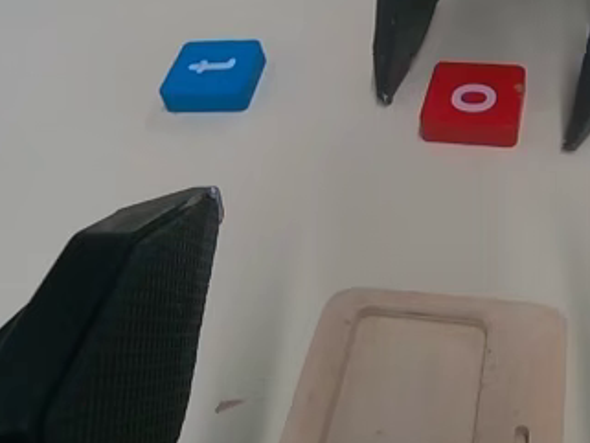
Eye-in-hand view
How far from the camera would you say pixel <537, 298> is in cm? Number only.
Answer: 17.9
what is distance of pixel <322, 192> to the camera
(Unit: cm) Number only.
Answer: 22.1
If you measured from the camera, how much farther would pixel <403, 214> be than pixel <140, 265> in cm? Number only.
Answer: 12.7
Tell me how far into the scene pixel <320, 363> sits, measured from the camera. (Unit: cm) Number only.
Answer: 17.8
How far into the scene is pixel <583, 114>, counting from the camera in cm? Number only.
Answer: 20.4
From where this photo was taken, how far away is pixel <118, 421> in cm? Number only.
Answer: 7.5
How far does pixel <583, 114> sit from pixel <537, 298> in cm? Number only.
Answer: 6.2
